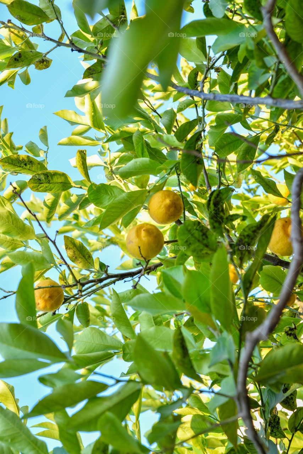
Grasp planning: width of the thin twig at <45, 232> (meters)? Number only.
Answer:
0.004
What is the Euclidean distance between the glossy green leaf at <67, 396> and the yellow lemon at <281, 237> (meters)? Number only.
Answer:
0.511
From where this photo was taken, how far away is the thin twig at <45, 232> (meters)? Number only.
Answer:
0.753
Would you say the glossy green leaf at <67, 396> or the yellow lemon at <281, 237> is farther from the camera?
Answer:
yellow lemon
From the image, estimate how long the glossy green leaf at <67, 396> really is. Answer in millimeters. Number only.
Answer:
92
